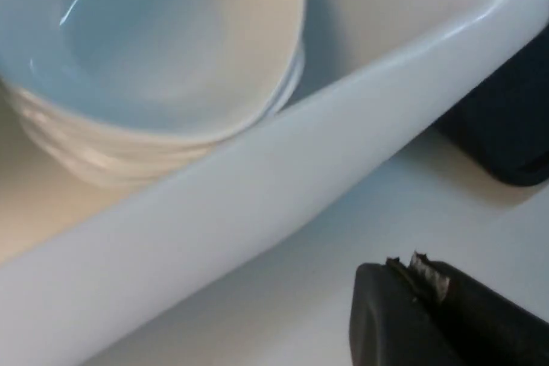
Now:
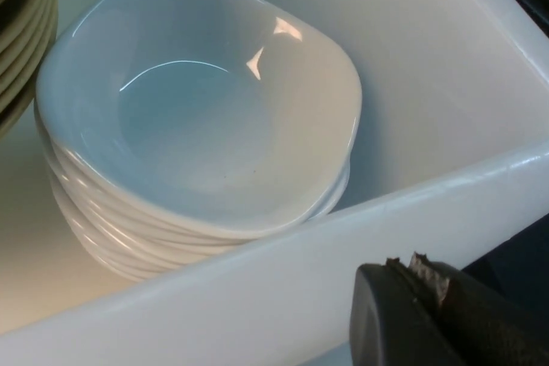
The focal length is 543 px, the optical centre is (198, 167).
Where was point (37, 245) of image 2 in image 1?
[25, 171]
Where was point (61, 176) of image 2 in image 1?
[22, 112]
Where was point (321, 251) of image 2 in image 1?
[262, 152]
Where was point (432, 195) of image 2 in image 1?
[365, 80]
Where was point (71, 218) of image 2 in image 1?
[45, 146]
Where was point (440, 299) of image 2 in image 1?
on the gripper
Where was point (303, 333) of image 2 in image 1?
[252, 227]
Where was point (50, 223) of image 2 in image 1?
[33, 148]
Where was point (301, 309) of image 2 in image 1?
[249, 207]
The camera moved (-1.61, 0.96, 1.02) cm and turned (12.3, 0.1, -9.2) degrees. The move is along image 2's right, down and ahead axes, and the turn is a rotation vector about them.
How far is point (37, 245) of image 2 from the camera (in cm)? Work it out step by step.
Match in image 1: (25, 171)
Lens distortion: small
With the camera's turn undone = (25, 171) rotated by (-12.3, -0.1, 9.2) degrees = (13, 260)
Shift in x = 13 - 37 = -24 px
Pixels from centre = 13 - 198 = -185 px
Depth = (focal length · move right - pixels from centre · move ahead) / shift = (543 · (-1.61) - (-185) · 1.02) / (-24) = (-874.23 - (-188.7)) / (-24) = -685.53 / (-24) = 28.6 cm
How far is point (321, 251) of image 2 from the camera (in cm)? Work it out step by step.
Match in image 1: (262, 152)
Lens distortion: small
With the camera's turn undone = (262, 152) rotated by (-12.3, -0.1, 9.2) degrees = (254, 280)
Shift in x = 254 - 321 = -67 px
Pixels from centre = 254 - 198 = 56 px
Depth = (focal length · move right - pixels from centre · move ahead) / shift = (543 · (-1.61) - 56 · 1.02) / (-67) = (-874.23 - 57.12) / (-67) = -931.35 / (-67) = 13.9 cm
